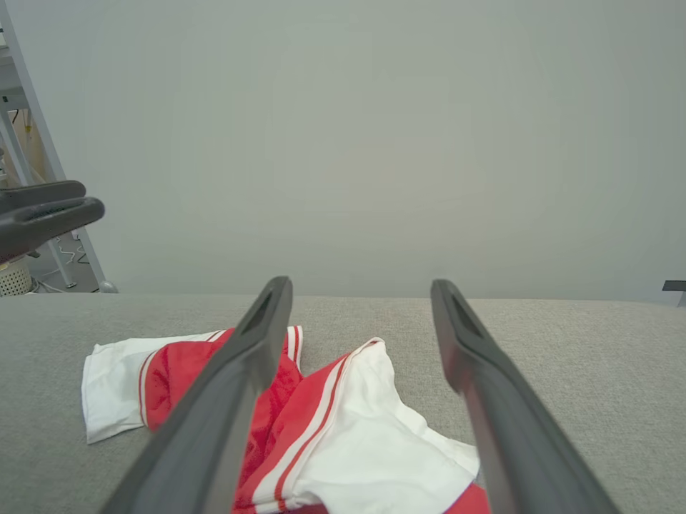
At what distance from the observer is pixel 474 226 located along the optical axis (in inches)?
23.33

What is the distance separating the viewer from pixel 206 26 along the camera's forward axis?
0.541 meters

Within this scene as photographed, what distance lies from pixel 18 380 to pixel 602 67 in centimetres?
78.5

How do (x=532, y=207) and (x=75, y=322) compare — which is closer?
(x=75, y=322)

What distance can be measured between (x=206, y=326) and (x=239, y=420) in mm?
361

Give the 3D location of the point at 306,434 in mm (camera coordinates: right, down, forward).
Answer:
(-21, 102, 200)

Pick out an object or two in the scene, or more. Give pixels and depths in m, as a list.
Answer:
- plain pale partition (378, 143): 0.565 m
- garment (336, 429): 0.200 m

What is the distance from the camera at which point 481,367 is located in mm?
76

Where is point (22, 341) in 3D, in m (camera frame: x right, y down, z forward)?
(-0.371, 0.098, 0.398)

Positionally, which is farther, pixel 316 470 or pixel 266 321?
pixel 316 470

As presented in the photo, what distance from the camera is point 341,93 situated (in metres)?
0.544

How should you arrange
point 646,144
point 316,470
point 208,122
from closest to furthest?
point 316,470
point 646,144
point 208,122

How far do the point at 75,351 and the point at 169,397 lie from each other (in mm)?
196

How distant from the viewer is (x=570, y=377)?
0.970 ft

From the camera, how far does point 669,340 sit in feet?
1.110

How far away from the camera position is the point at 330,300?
0.457m

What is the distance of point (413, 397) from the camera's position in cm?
28.3

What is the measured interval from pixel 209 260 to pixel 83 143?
329 millimetres
